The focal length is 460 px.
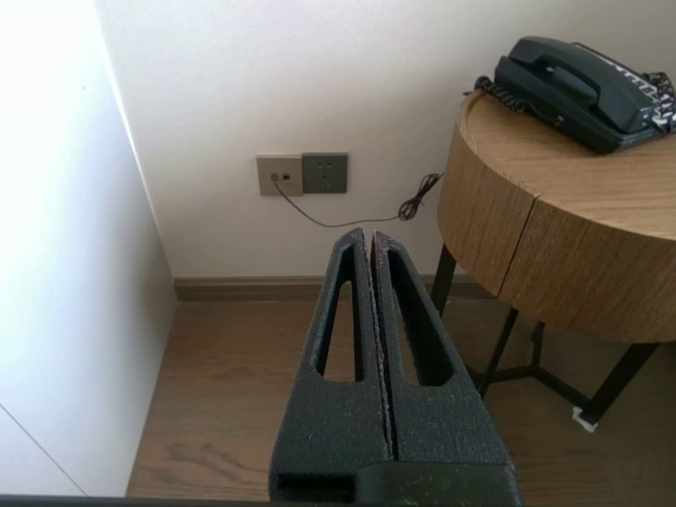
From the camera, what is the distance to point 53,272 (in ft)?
2.021

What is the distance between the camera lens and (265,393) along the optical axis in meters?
1.017

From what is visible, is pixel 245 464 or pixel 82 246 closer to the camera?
pixel 82 246

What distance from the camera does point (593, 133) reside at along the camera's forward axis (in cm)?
53.0

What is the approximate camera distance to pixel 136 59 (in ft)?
2.425

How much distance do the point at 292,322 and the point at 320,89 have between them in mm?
589

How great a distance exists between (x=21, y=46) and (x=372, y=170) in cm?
61.9

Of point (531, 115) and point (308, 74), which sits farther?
point (308, 74)

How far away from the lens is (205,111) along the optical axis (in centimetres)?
82.1

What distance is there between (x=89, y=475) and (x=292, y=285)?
1.995ft

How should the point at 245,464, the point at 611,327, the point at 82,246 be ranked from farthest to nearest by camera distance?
1. the point at 245,464
2. the point at 82,246
3. the point at 611,327

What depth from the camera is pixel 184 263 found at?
1.117m

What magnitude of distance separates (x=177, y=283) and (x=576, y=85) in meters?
0.962

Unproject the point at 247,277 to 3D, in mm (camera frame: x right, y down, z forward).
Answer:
(-235, 61, 1174)

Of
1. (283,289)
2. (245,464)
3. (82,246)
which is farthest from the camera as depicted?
(283,289)

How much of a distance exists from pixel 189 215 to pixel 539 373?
33.06 inches

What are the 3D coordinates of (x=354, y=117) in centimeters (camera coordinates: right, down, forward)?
(3.0, -25.4, 85.7)

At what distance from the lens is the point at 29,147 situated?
0.558m

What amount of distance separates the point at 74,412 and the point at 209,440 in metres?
0.331

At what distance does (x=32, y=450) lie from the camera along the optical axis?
572 millimetres

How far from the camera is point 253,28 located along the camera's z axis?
0.719 meters

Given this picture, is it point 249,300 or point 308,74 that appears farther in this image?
point 249,300

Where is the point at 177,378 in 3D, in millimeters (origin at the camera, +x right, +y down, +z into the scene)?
(-372, 290, 1042)
